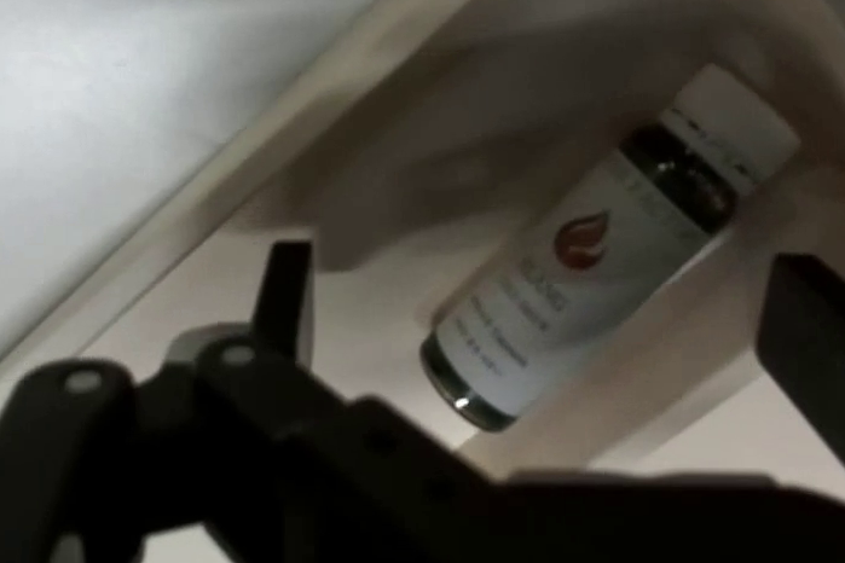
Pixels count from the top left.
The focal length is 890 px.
The scene depth at the bottle @ column 643, row 212 is 155 millimeters.
A gripper closing on the bottle @ column 643, row 212 needs an opening of about 23 millimeters.
From one end to the other, the bottle @ column 643, row 212 is roughly 79 millimeters.
